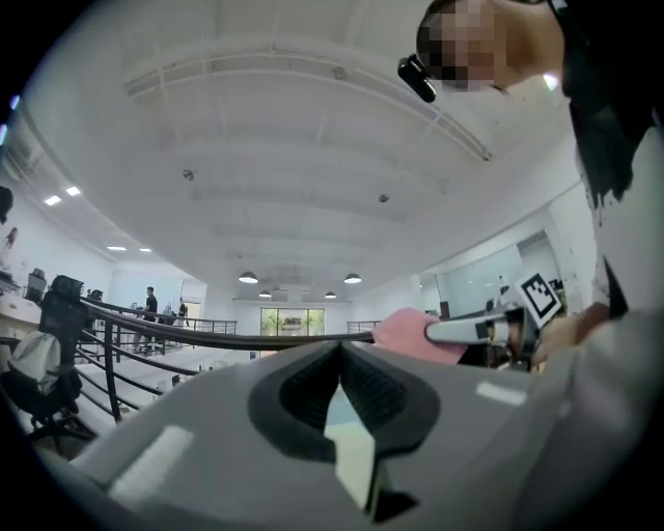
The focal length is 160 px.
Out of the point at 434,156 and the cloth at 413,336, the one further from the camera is the point at 434,156.
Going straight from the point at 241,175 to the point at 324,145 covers 178 centimetres.
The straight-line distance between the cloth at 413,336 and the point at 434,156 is 345 centimetres.
